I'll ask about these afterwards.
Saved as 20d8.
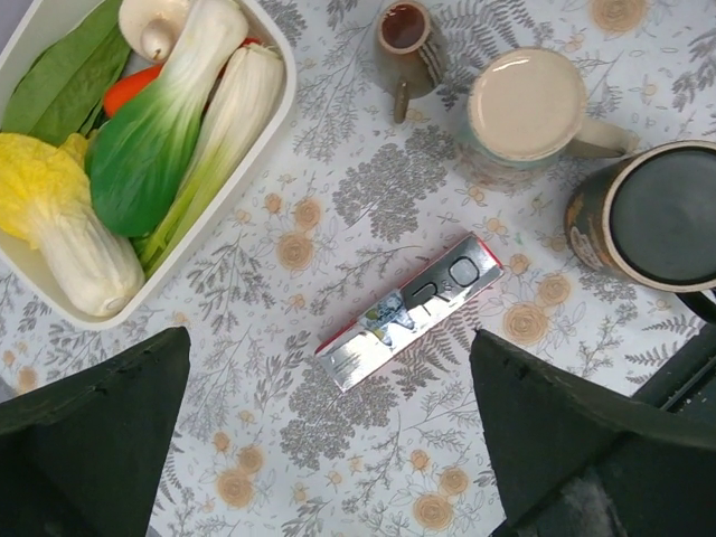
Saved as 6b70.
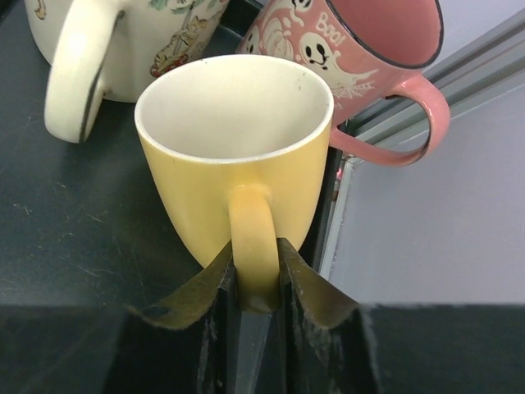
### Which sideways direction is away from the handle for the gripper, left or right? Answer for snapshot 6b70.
right

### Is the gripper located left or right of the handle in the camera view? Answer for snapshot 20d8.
left

